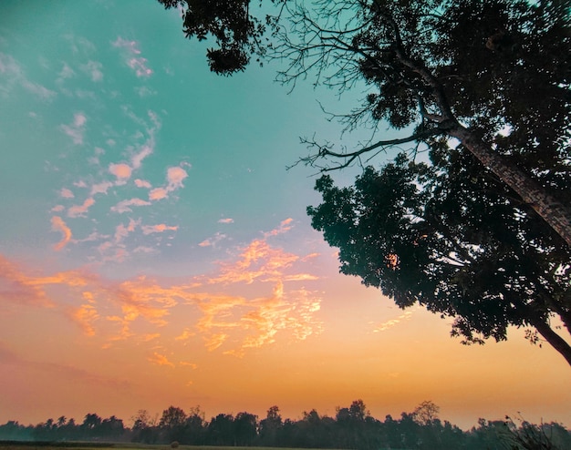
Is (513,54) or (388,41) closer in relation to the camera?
(513,54)

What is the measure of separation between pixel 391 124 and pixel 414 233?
666 centimetres

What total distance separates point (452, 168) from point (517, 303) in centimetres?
822

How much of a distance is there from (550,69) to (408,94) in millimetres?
4752

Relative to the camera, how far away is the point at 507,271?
14109 millimetres

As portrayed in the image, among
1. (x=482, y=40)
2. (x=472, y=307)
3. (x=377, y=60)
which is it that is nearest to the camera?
(x=482, y=40)

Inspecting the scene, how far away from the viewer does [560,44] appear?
30.4 ft

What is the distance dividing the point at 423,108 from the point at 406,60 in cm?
217

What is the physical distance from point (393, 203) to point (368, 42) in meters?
8.69

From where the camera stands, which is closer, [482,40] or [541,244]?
[482,40]

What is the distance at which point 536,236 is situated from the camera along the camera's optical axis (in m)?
13.3

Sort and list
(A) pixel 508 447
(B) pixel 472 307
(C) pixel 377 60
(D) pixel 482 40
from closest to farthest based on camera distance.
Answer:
(A) pixel 508 447, (D) pixel 482 40, (C) pixel 377 60, (B) pixel 472 307

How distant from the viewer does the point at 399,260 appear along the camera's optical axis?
1605 cm

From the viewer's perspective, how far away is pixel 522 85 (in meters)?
9.74

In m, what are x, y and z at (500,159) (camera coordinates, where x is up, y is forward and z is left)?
(1.78, 7.22, -5.85)

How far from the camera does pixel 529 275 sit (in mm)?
13828

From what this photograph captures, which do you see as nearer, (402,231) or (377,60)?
(377,60)

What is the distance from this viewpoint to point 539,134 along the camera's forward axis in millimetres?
11000

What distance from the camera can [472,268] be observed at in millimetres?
13969

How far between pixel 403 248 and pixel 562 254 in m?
6.64

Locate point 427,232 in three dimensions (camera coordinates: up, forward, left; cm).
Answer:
(-47, 1602, -857)

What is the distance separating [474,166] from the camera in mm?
13477

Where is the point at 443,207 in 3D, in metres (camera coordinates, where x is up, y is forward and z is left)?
(1.01, 15.03, -8.98)
